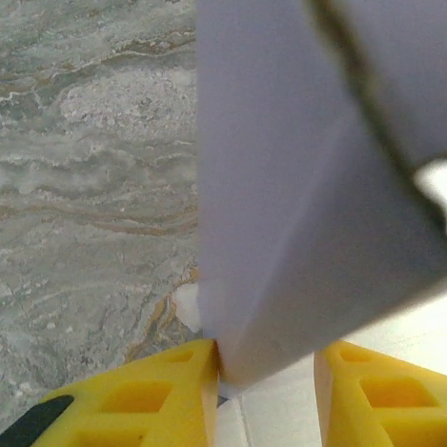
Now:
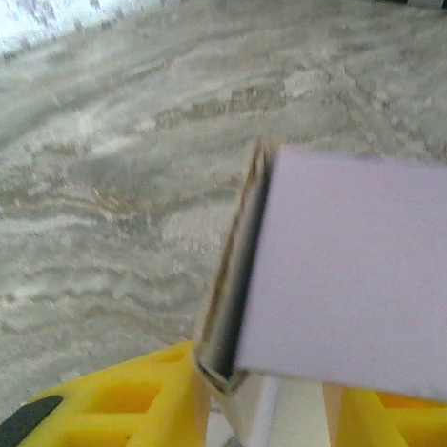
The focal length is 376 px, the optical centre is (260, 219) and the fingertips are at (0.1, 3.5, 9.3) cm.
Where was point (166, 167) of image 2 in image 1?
[39, 34]
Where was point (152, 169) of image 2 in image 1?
[21, 38]
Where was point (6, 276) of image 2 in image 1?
out of view
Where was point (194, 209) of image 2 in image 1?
[95, 80]
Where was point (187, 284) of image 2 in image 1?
[113, 163]
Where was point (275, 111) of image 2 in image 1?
out of view
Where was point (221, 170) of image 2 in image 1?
[116, 33]
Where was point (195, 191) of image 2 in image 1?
[90, 59]
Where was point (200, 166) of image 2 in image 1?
[87, 30]
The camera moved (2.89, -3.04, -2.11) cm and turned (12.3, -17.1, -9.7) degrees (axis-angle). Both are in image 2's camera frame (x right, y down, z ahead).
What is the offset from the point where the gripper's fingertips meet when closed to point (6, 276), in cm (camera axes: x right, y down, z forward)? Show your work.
Match in image 1: out of view, so can't triangulate
Depth ≈ 21.6 cm
Right of the camera ≈ -14.8 cm
Down from the camera ≈ 3.3 cm
From the fingertips = (right, down, depth) − fingertips = (-14.8, 3.3, 21.6) − (0.1, 3.5, 9.3) = (-14.9, -0.2, 12.3) cm
Is that point where the fingertips would close? no
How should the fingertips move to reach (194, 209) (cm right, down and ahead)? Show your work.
Match in image 1: (95, 80)
Lens distortion: small
With the camera's turn undone = (95, 80) rotated by (-12.3, 17.1, 9.7) degrees = (237, 159)
Parallax in y = 159 − 209 = -50 px
Pixels from centre = 159 − 219 = -60 px
Depth = (focal length × move down − pixels from centre × move ahead) ÷ parallax = (376 × (-3.04) − (-60) × (-2.11)) ÷ (-50) = (-1143.04 − 126.6) ÷ (-50) = -1269.64 ÷ (-50) = 25.4 cm
Right of the camera = (x − centre x) × depth ÷ focal length = (194 − 260) × 25.4 ÷ 376 = -4.5 cm
Down from the camera = (y − centre y) × depth ÷ focal length = (209 − 219) × 25.4 ÷ 376 = -0.7 cm
From the fingertips = (right, down, depth) − fingertips = (-4.5, -0.7, 25.4) − (0.1, 3.5, 9.3) = (-4.6, -4.2, 16.1) cm
Is that point where the fingertips would close? no
